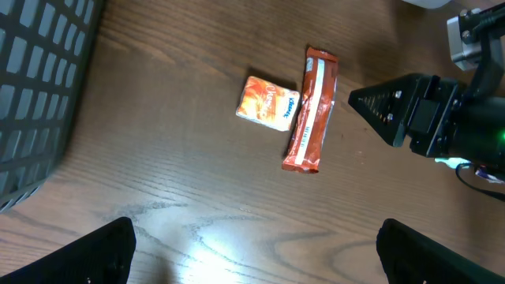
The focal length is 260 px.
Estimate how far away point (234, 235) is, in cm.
36.9
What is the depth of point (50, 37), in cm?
23.1
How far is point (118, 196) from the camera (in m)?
0.344
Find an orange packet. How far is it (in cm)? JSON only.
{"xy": [302, 158], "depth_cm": 34.8}
